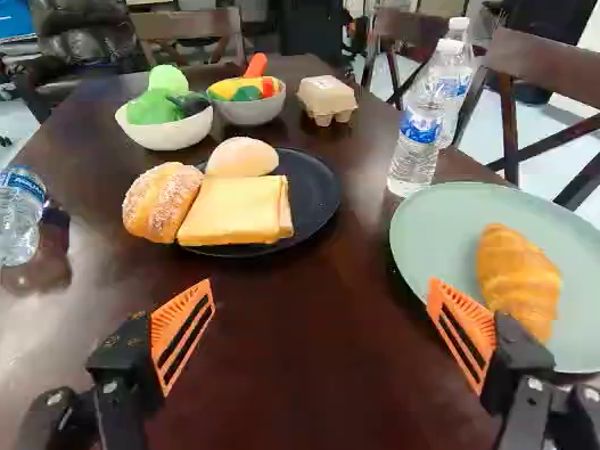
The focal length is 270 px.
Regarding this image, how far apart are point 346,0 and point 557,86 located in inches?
152.23

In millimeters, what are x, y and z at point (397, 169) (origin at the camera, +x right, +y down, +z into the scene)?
(138, -78, 372)

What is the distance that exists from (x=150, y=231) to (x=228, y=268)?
89mm

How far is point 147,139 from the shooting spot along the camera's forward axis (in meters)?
0.48

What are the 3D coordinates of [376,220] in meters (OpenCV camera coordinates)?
(0.101, -0.006, 0.353)

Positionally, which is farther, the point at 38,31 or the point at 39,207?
the point at 38,31

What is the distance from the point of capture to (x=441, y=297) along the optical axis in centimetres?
15.7

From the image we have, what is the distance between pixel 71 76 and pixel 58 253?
2.47 meters

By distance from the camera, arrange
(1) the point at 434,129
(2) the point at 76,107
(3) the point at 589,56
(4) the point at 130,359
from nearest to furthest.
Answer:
(4) the point at 130,359 < (1) the point at 434,129 < (3) the point at 589,56 < (2) the point at 76,107

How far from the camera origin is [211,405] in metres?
0.21

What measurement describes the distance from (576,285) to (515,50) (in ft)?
1.81

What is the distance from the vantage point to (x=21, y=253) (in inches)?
12.91

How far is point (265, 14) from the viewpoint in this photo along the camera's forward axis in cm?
269.4

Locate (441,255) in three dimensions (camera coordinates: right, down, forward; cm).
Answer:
(15.9, 3.5, 29.4)

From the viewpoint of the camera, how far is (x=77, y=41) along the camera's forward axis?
2142 mm

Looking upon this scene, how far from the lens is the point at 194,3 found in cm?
222.0

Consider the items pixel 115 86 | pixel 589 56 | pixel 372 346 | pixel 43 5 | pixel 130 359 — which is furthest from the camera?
pixel 43 5

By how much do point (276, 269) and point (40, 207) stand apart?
12.52 inches

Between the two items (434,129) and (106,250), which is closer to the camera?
(434,129)

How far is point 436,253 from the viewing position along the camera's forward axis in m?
0.30

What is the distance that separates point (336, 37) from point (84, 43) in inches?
85.14

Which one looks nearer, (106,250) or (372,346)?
(372,346)

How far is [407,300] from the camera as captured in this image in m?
0.27
